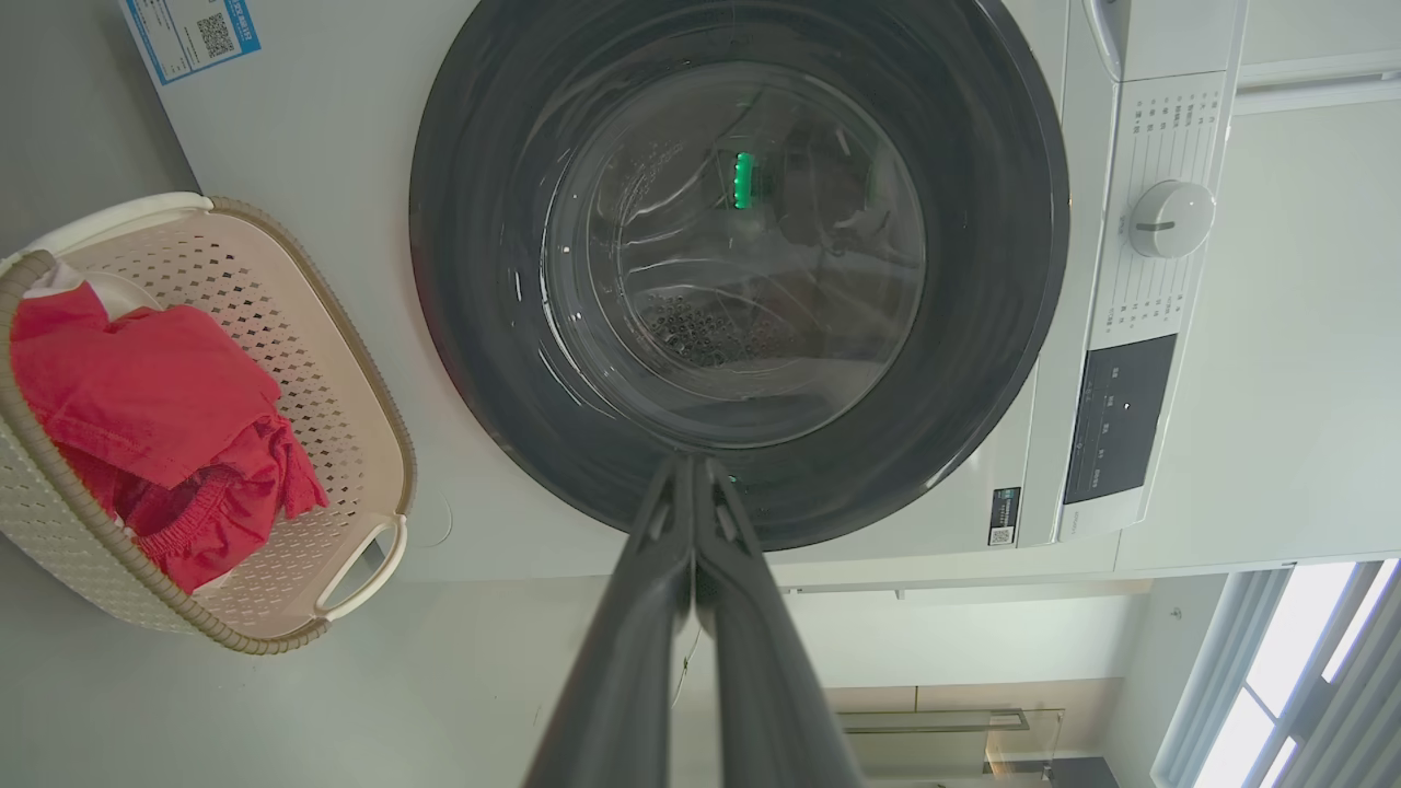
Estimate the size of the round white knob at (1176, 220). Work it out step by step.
Real span ~ 5.2 cm
Opposite edges: (1131, 212), (1210, 227)
Span in the image = sqrt((1210 - 1131)**2 + (227 - 212)**2) = 80 px
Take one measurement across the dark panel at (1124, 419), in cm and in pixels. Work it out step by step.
Real span ~ 6.1 cm
Opposite edges: (1078, 412), (1156, 425)
Span in the image = sqrt((1156 - 1078)**2 + (425 - 412)**2) = 79 px
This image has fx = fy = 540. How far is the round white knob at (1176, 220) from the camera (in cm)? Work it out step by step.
Distance from the camera = focal length * real span / span in the image = 540 * 5.2 / 80 = 35.1 cm
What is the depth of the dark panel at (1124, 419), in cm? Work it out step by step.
Distance from the camera = focal length * real span / span in the image = 540 * 6.1 / 79 = 41.7 cm
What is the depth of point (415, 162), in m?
0.375
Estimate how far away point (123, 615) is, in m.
0.294
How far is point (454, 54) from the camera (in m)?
0.343
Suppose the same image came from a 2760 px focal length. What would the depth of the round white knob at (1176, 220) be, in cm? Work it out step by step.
Distance from the camera = focal length * real span / span in the image = 2760 * 5.2 / 80 = 179.4 cm
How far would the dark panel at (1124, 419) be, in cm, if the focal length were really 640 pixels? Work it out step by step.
Distance from the camera = focal length * real span / span in the image = 640 * 6.1 / 79 = 49.4 cm
